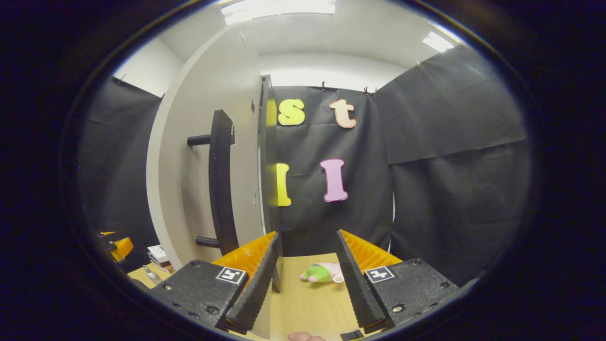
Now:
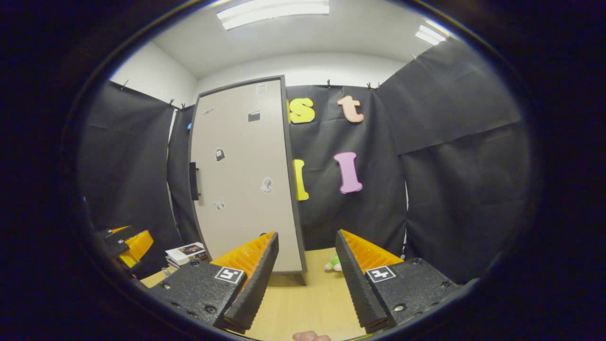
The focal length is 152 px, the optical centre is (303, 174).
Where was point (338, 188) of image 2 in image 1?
[322, 196]
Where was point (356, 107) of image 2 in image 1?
[349, 112]
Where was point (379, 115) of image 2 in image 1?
[373, 122]
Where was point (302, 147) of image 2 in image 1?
[288, 150]
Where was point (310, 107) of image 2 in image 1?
[301, 109]
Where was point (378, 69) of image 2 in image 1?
[377, 73]
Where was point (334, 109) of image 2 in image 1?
[326, 113]
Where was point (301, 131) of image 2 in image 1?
[288, 134]
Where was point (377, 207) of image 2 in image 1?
[361, 217]
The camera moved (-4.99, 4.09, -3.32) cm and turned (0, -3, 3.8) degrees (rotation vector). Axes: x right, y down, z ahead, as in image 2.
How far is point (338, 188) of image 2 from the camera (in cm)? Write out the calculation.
Same point in image 1: (322, 196)
Lens distortion: small
With the camera's turn undone = (322, 196) rotated by (0, 3, -3.8) degrees = (332, 195)
Shift in y = 195 - 188 = 7 px, too small to triangulate
Estimated depth ≈ 96.9 cm
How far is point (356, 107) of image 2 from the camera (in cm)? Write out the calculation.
Same point in image 1: (349, 112)
Lens distortion: too large to triangulate
Estimated depth ≈ 102.4 cm
